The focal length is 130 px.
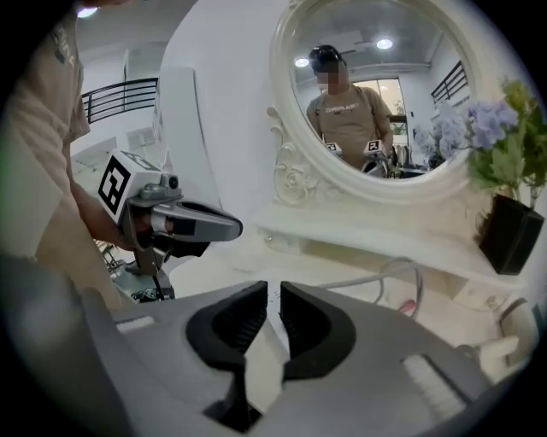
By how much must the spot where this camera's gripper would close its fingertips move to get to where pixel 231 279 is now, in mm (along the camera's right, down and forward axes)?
(-108, 108, 205)

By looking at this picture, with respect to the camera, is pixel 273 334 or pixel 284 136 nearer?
pixel 273 334

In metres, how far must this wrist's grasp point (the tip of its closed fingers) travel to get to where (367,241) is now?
0.214

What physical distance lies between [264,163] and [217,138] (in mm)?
434

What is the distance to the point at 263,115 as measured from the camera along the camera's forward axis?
0.368m

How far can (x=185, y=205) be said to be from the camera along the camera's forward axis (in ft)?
0.519

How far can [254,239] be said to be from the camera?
1.555ft

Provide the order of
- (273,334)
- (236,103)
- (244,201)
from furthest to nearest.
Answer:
1. (244,201)
2. (236,103)
3. (273,334)

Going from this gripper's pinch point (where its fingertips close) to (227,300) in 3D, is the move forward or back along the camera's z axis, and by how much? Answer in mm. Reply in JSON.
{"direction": "back", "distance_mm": 44}

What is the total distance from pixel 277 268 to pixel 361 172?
31.5 cm

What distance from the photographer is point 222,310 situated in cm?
5.2

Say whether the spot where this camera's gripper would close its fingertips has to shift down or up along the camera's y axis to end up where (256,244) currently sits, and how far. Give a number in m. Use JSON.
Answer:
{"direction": "down", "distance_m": 0.040}

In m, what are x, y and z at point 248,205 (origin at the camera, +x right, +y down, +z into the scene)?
(-0.143, -0.069, 0.682)

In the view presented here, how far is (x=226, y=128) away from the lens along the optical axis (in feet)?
1.826

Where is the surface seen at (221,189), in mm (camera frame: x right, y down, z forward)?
(-370, -203, 854)

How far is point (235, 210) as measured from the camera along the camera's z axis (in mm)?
823

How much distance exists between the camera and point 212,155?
2.536 feet

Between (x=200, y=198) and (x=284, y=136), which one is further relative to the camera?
(x=200, y=198)

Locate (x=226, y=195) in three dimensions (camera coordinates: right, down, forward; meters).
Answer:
(-0.330, -0.157, 0.837)

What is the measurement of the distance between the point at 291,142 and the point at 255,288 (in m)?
0.361

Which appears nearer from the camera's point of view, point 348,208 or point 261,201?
point 348,208

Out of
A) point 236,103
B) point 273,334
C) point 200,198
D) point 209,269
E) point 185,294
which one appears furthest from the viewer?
point 200,198

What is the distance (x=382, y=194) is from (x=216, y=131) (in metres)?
0.826

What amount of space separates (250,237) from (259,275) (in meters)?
0.197

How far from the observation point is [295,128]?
11.73 inches

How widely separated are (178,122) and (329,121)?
939 mm

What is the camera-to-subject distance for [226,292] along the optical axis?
2.95 inches
